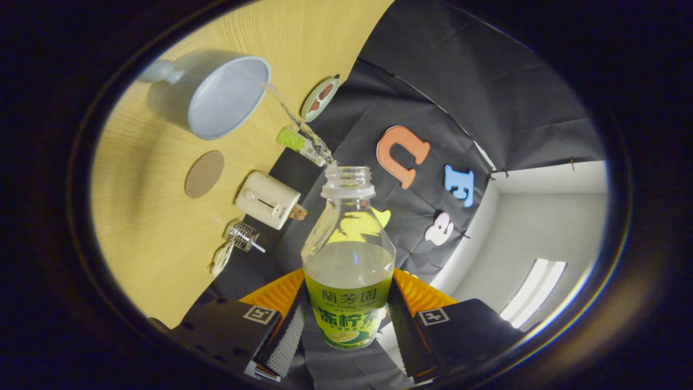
- Okay, the dial at [250, 195] versus the bottle at [348, 254]: which one's closer to the camera?
- The bottle.
- Okay, the spot at pixel [384, 118] versus the spot at pixel [401, 197]: which one's closer to the camera?
- The spot at pixel [384, 118].
- Okay, the spot at pixel [352, 161] versus the spot at pixel [364, 264]: which one's closer to the camera?
- The spot at pixel [364, 264].
